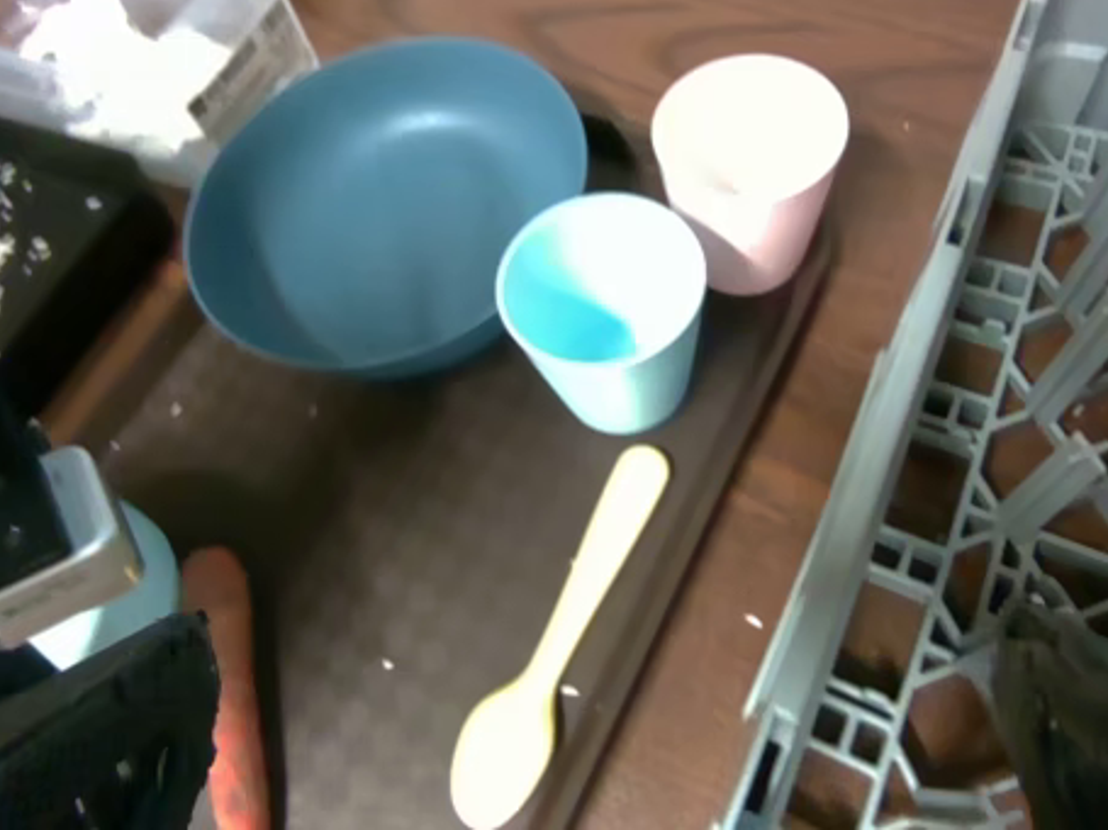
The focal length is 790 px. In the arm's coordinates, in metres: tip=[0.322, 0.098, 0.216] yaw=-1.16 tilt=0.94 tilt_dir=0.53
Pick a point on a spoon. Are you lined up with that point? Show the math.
Spoon: at (507, 731)
Where the gripper would land if lowered straight down: (692, 776)
Error right in the image ≈ -0.068 m
Error up in the image ≈ 0.015 m
Image right, in the arm's axes = (cos(yaw), sin(yaw)) = (cos(-1.16), sin(-1.16)) = (0.399, -0.917)
Image up, in the arm's axes = (-sin(yaw), cos(yaw)) = (0.917, 0.399)
Move = error right × image right + error up × image up = -0.068 × (0.399, -0.917) + 0.015 × (0.917, 0.399) = (-0.013, 0.068) m
New position = tip + move = (0.322, 0.098) + (-0.013, 0.068) = (0.309, 0.166) m
Distance to move = √((-0.013)² + 0.068²) = 0.069 m
Lined up (within 0.02 m)? 0.069 ≥ 0.02, so no
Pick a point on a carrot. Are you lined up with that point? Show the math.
Carrot: at (215, 573)
Where the gripper would land if lowered straight down: (692, 776)
Error right in the image ≈ -0.192 m
Error up in the image ≈ 0.075 m
Image right, in the arm's axes = (cos(yaw), sin(yaw)) = (cos(-1.16), sin(-1.16)) = (0.399, -0.917)
Image up, in the arm's axes = (-sin(yaw), cos(yaw)) = (0.917, 0.399)
Move = error right × image right + error up × image up = -0.192 × (0.399, -0.917) + 0.075 × (0.917, 0.399) = (-0.008, 0.206) m
New position = tip + move = (0.322, 0.098) + (-0.008, 0.206) = (0.314, 0.304) m
Distance to move = √((-0.008)² + 0.206²) = 0.206 m
Lined up (within 0.02 m)? 0.206 ≥ 0.02, so no
